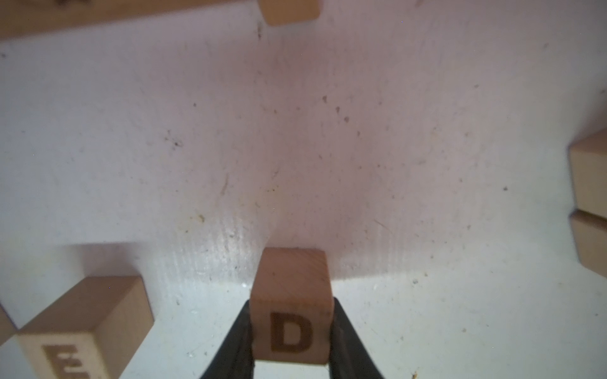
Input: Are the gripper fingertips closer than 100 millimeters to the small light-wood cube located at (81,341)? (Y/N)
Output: Y
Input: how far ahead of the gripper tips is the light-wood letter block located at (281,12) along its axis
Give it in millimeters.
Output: 24 millimeters
